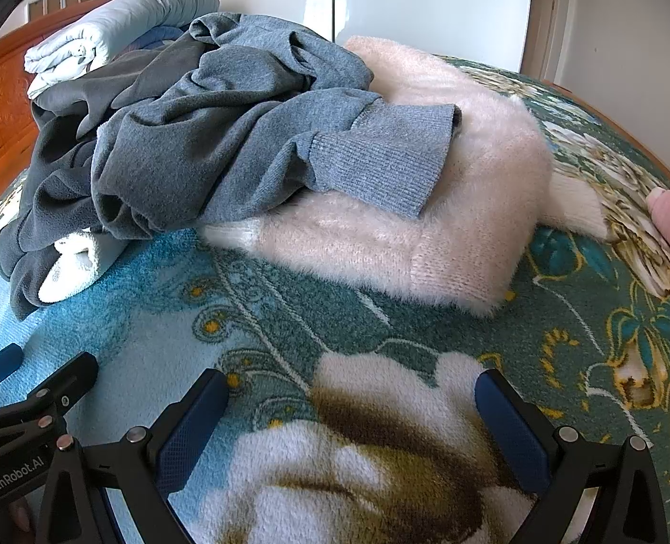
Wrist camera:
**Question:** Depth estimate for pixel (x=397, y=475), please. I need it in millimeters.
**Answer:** 86 millimeters

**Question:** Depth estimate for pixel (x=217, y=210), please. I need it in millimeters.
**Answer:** 139 millimeters

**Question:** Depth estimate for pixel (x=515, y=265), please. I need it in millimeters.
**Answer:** 122 millimeters

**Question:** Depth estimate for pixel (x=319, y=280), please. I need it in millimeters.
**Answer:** 142 millimeters

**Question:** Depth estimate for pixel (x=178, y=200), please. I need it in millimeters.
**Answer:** 128 millimeters

